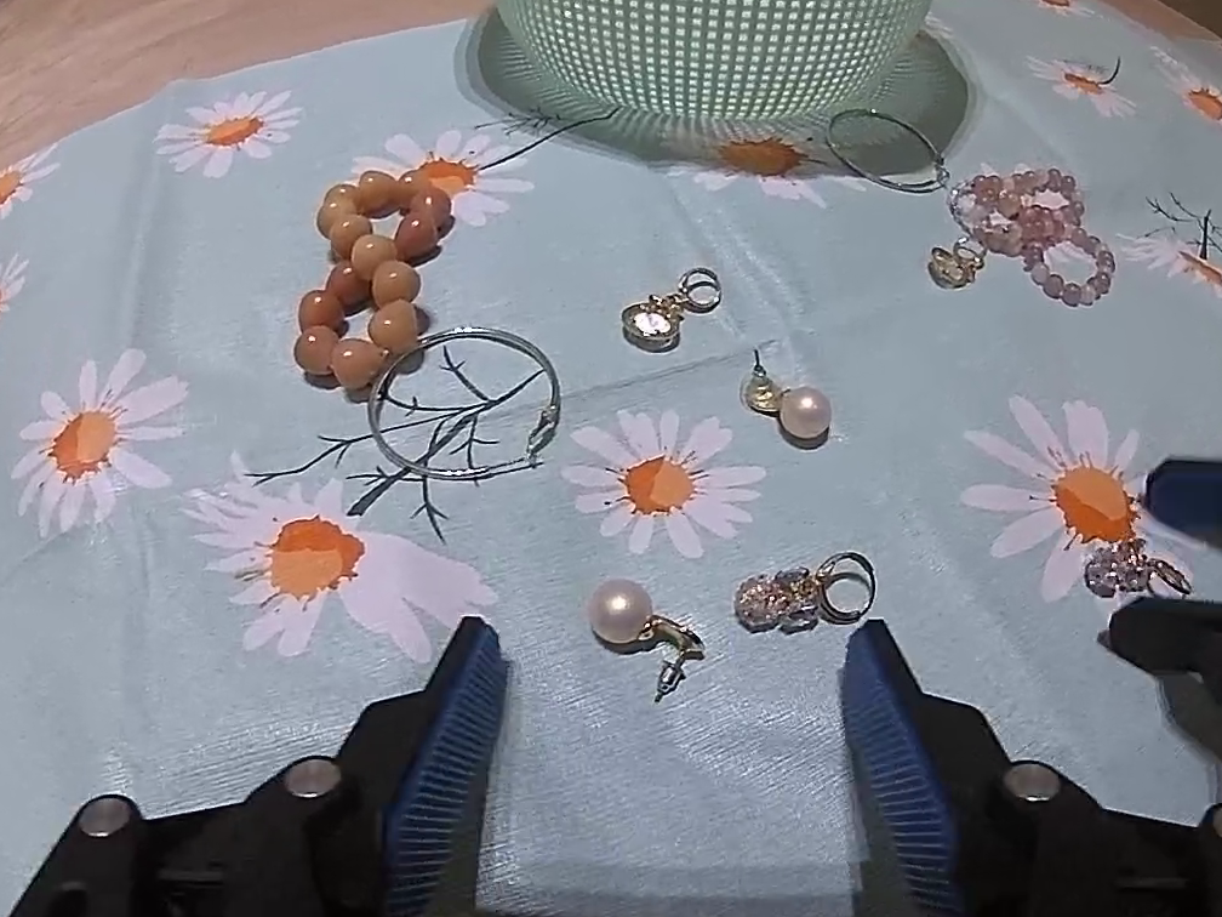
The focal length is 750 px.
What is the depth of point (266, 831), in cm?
6.4
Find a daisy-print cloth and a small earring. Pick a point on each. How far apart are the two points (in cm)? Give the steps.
Daisy-print cloth: pixel (80, 597), depth ≈ 12.3 cm
Small earring: pixel (801, 410), depth ≈ 16.8 cm
Difference across the image ≈ 16.3 cm
Depth difference = 16.8 - 12.3 = 4.5 cm
Distance = √(difference across the image² + depth difference²) = √(16.3² + 4.5²) = 16.9 cm
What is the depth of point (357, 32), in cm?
28.5
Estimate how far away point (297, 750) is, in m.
0.11
